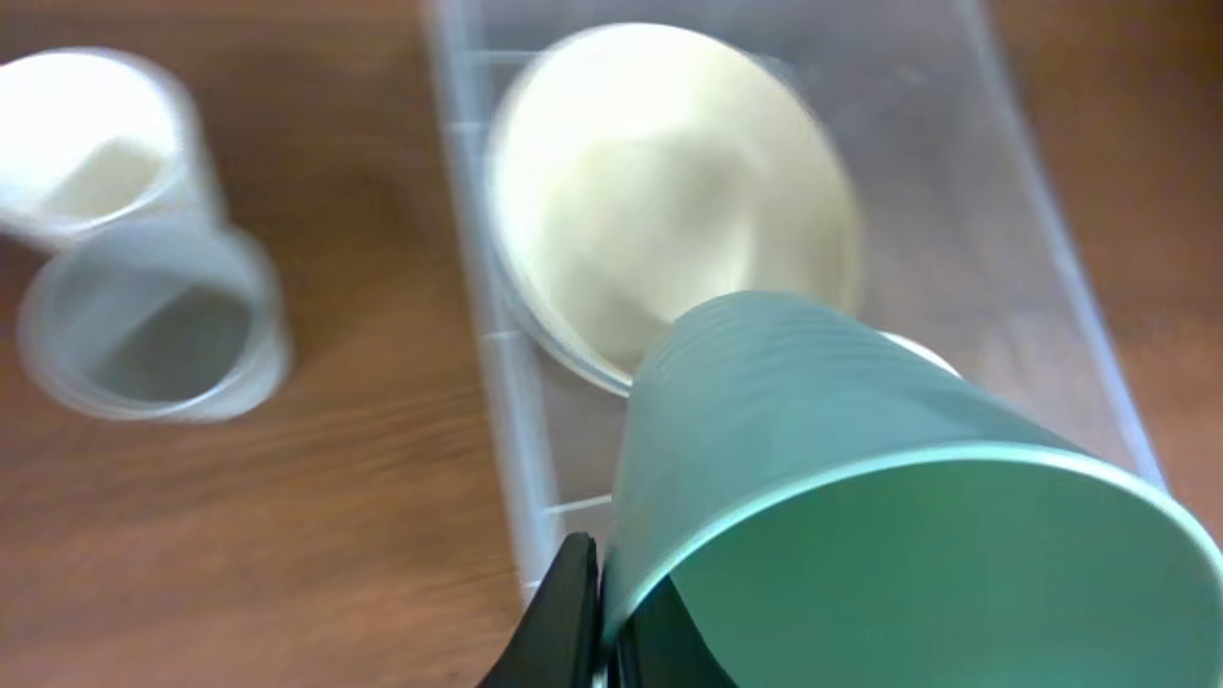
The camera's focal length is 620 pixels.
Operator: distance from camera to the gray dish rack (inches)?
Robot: 18.0 inches
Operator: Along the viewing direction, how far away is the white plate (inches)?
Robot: 14.4 inches
